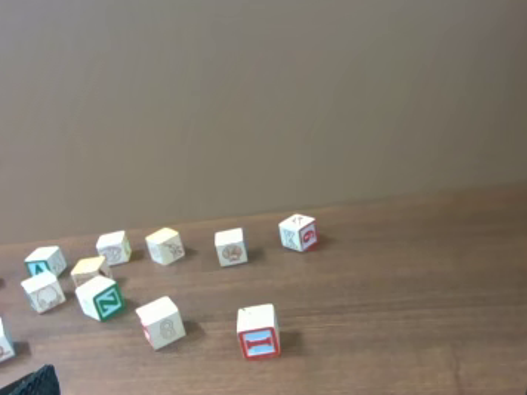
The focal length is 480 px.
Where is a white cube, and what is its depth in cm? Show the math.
Position in the image: (159, 315)
Opposite edges: (152, 301), (170, 342)
Size in pixels = √((170 − 152)² + (342 − 301)²) = 45 px
Actual size ≈ 3.9 cm
Depth = focal length × actual size / size in pixels = 480 × 3.9 / 45 = 41.6 cm
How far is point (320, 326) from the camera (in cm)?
40.9
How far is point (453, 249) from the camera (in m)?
0.487
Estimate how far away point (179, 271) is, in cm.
53.6
